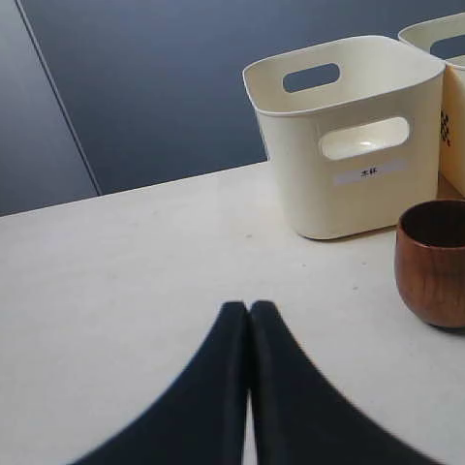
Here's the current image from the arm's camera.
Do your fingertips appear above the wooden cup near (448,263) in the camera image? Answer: No.
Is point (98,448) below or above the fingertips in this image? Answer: Below.
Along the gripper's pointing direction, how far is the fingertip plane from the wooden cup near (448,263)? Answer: 19.6cm.
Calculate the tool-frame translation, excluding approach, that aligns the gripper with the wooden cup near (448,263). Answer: 14.0cm right, then 7.7cm down.
